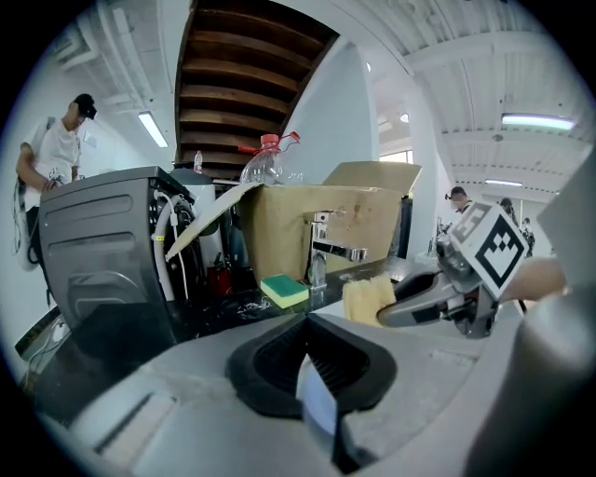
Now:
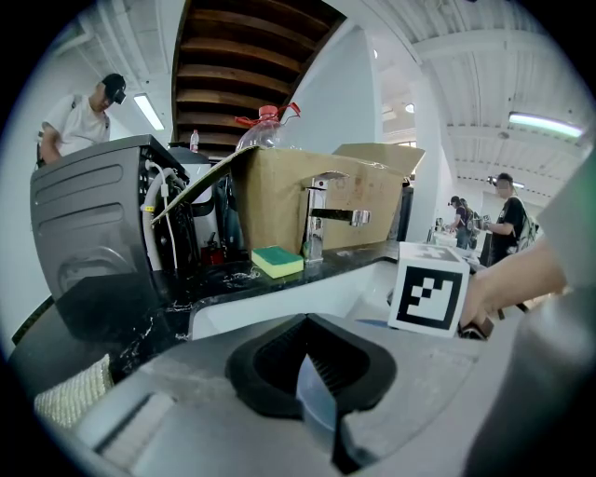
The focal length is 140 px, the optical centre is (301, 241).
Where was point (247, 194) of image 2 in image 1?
[253, 225]
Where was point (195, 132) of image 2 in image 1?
[198, 153]
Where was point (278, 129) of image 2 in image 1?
[280, 156]
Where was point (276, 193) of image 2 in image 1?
[281, 227]
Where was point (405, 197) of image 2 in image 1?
[405, 208]
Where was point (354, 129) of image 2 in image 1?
[351, 148]
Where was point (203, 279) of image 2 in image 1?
[219, 310]
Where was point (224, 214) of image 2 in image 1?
[228, 231]
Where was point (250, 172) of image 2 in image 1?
[256, 207]
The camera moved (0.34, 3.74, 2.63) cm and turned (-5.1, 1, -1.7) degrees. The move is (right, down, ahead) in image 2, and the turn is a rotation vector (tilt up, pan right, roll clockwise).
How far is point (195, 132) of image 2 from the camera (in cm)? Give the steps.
Match in image 1: (198, 153)
Lens distortion: too large to triangulate
Estimated depth ≈ 83.7 cm
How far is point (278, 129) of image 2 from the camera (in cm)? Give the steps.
Match in image 1: (280, 156)
Lens distortion: too large to triangulate
Estimated depth ≈ 37.2 cm
